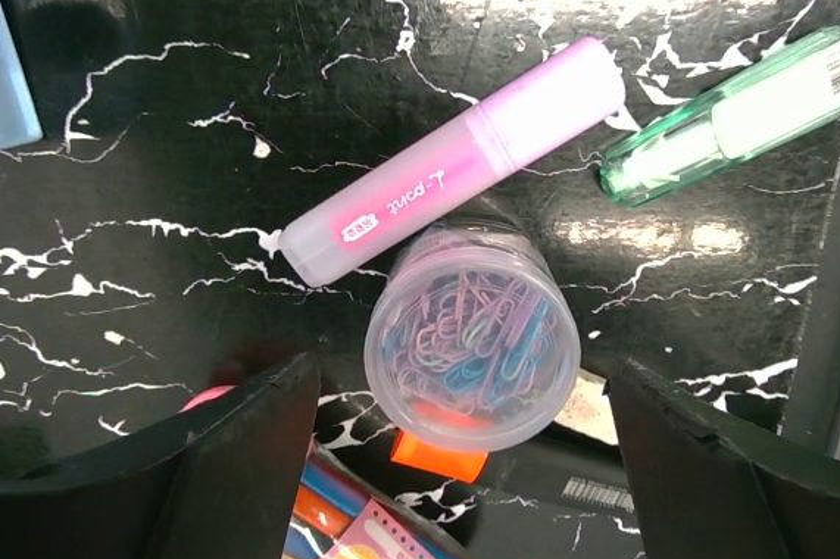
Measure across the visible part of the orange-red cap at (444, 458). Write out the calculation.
Real size: about 3.3 cm
Edges: (395, 446), (482, 468)
Size in the image = sqrt((482 - 395)^2 + (468 - 446)^2) = 90 px
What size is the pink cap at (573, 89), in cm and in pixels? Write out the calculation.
Real size: about 4.0 cm
Edges: (498, 137), (615, 64)
Size in the image = sqrt((615 - 498)^2 + (137 - 64)^2) = 138 px
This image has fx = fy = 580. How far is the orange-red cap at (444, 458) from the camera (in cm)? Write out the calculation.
Distance from the camera = focal length * real size / size in the image = 580 * 3.3 / 90 = 21.3 cm
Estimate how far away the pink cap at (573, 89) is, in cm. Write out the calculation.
Distance from the camera = focal length * real size / size in the image = 580 * 4.0 / 138 = 16.8 cm
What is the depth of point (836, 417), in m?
0.239
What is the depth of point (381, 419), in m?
0.224
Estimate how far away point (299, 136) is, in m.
0.185
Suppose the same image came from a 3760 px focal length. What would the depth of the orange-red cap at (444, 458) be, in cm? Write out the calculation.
Distance from the camera = focal length * real size / size in the image = 3760 * 3.3 / 90 = 137.9 cm
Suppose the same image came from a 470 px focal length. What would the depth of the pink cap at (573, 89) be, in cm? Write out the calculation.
Distance from the camera = focal length * real size / size in the image = 470 * 4.0 / 138 = 13.6 cm
